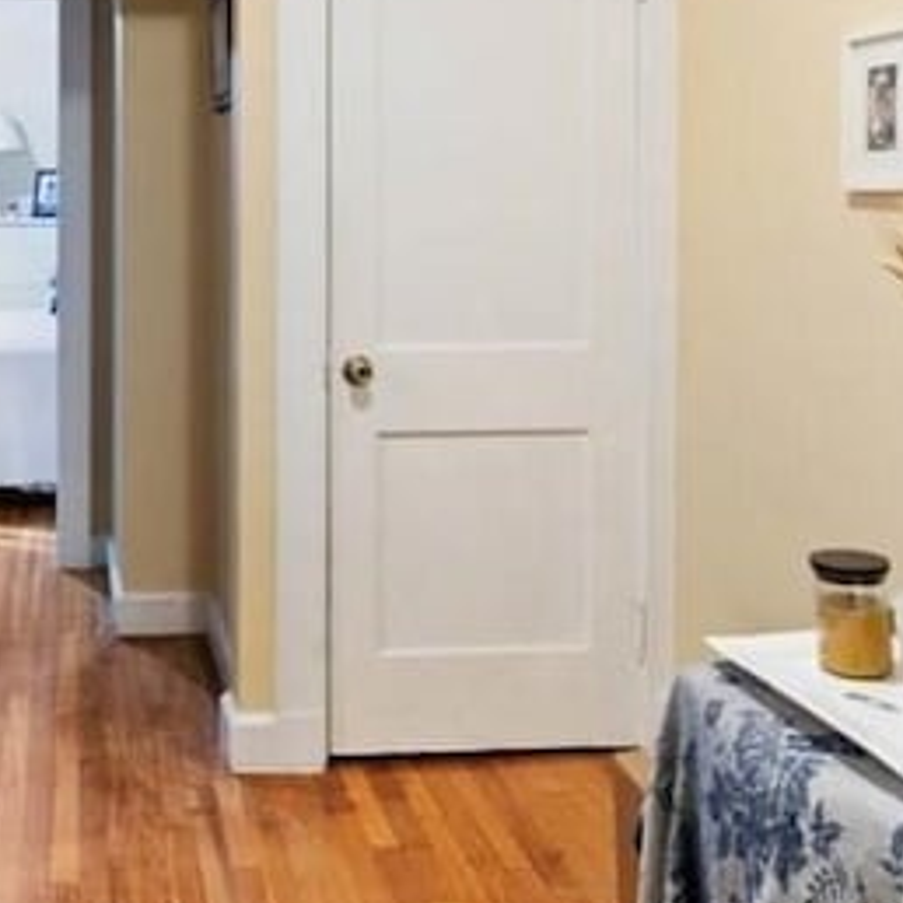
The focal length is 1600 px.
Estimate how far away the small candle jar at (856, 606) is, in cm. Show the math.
Endpoints: (847, 547), (858, 680)
Real size ≈ 14.9 cm
Size in the image = √((858 − 847)² + (680 − 547)²) = 133 px
Depth = focal length × real size ÷ size in the image = 1600 × 14.9 ÷ 133 = 179.2 cm
